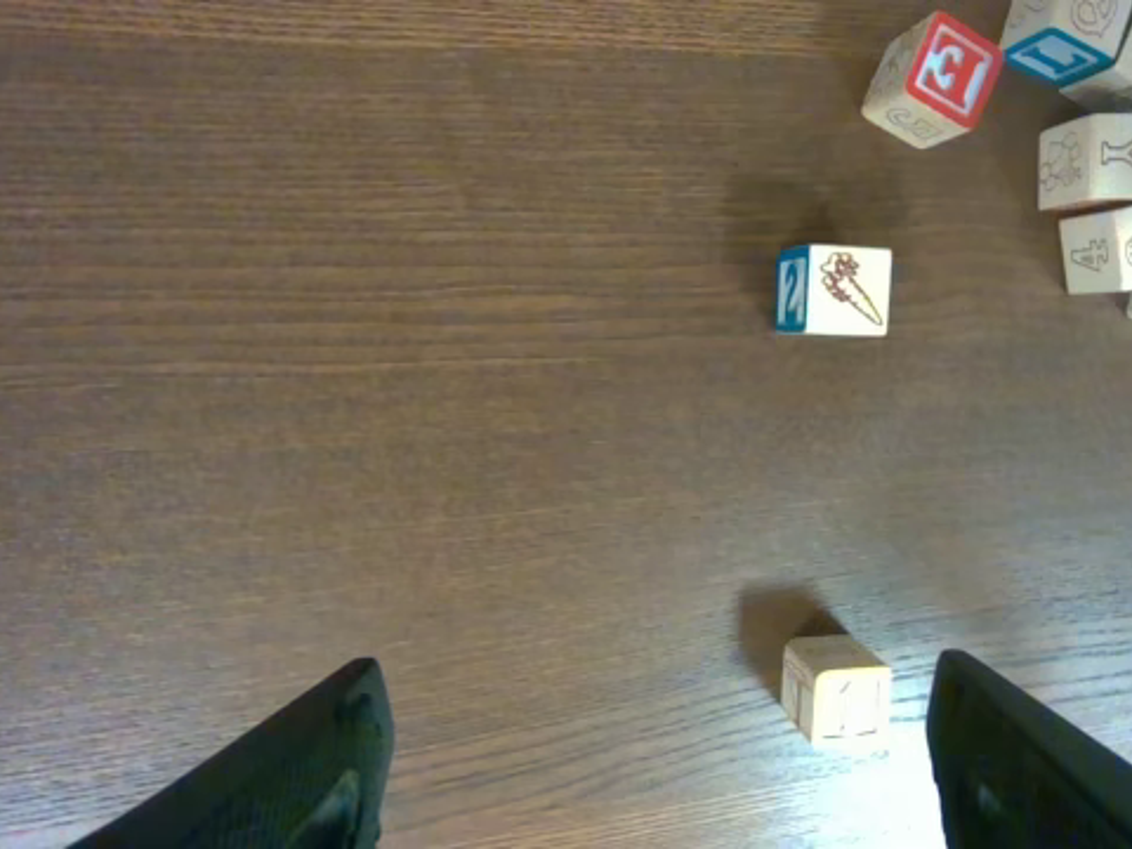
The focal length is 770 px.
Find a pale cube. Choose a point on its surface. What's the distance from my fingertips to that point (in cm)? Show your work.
Where the fingertips would meet: pixel (658, 697), depth: about 9.5 cm
Pale cube: pixel (833, 274), depth: about 25.7 cm
Ahead = object depth - fingertip depth = 25.7 - 9.5 = 16.2 cm
Right of the fingertips: about 5.7 cm
Down from the fingertips: about -8.5 cm
Distance = sqrt(ahead^2 + right^2 + down^2) = sqrt(16.2^2 + 5.7^2 + (-8.5)^2) = 19.2 cm
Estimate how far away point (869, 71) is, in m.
0.284
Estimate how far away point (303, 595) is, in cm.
26.0
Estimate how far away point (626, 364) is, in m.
0.277
